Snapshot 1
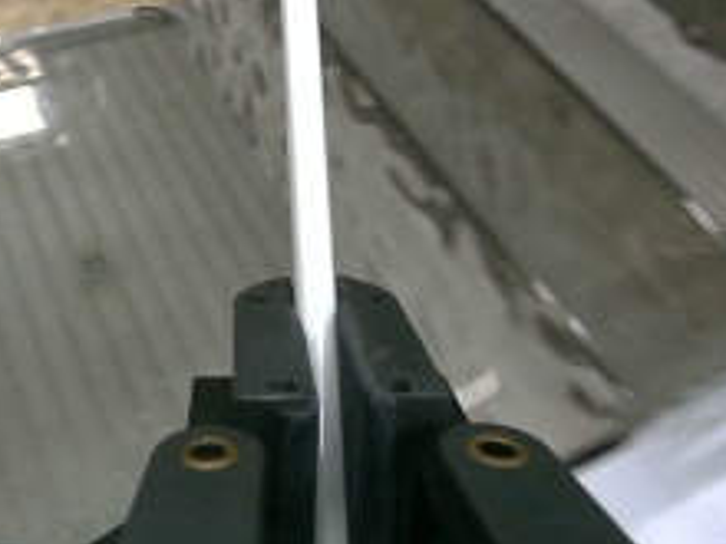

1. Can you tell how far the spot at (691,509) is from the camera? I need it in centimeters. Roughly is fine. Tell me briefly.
Close to 23cm.
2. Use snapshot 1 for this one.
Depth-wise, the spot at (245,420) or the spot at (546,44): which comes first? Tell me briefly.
The spot at (245,420).
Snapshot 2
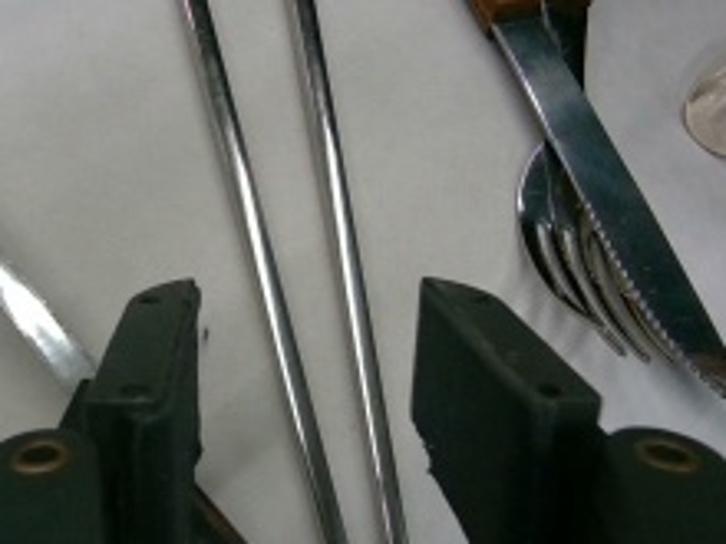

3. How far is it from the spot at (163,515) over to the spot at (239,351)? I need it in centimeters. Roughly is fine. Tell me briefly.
My estimate is 7cm.
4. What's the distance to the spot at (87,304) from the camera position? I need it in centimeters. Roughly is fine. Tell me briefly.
The camera is 14cm from the spot at (87,304).
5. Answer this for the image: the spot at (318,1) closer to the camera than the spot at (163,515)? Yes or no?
no
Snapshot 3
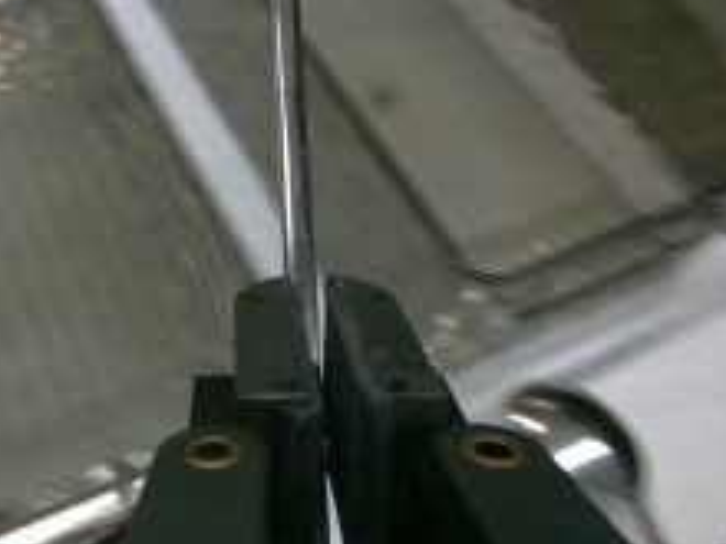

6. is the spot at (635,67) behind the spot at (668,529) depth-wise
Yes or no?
yes
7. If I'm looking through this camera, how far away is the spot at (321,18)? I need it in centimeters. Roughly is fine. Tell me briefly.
Close to 36cm.
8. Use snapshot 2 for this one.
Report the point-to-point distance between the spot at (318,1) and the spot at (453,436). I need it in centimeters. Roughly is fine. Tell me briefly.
The distance is about 13cm.
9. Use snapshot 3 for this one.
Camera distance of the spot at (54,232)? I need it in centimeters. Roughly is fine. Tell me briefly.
It's about 25cm away.
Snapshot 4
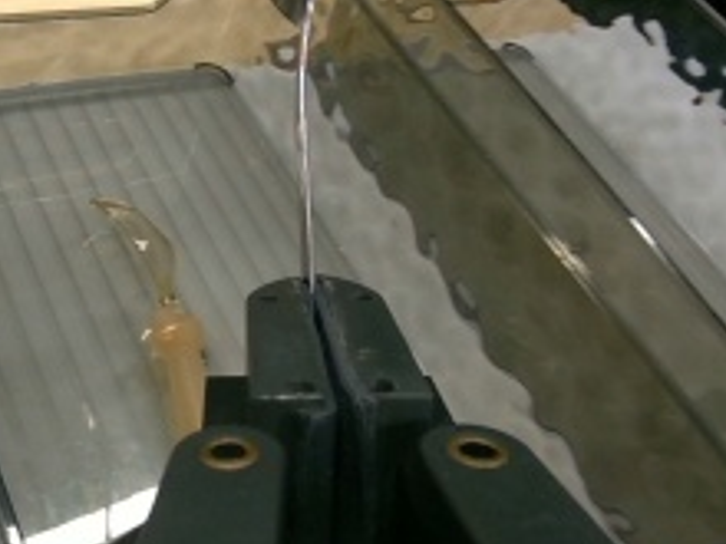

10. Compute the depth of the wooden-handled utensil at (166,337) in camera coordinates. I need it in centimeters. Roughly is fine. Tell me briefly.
It's 21cm away.
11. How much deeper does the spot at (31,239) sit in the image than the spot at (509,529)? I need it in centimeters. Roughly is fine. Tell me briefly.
Around 16cm deeper.
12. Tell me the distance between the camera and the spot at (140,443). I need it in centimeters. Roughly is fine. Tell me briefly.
19cm from the camera.
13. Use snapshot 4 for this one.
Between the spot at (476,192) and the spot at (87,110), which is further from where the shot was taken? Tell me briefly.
The spot at (87,110), by depth.
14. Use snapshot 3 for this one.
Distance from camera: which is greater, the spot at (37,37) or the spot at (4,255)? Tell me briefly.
I think the spot at (37,37).
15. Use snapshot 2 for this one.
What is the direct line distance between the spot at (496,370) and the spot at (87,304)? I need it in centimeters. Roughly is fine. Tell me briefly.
It comes to 9cm.
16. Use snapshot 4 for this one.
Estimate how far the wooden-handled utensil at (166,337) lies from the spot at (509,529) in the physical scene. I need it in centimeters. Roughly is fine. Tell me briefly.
About 16cm.
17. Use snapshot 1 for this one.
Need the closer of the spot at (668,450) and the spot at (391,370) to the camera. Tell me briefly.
the spot at (391,370)
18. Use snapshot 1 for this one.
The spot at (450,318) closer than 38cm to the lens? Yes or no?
yes
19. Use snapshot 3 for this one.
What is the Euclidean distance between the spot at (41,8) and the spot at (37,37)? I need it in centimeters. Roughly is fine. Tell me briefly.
roughly 2cm
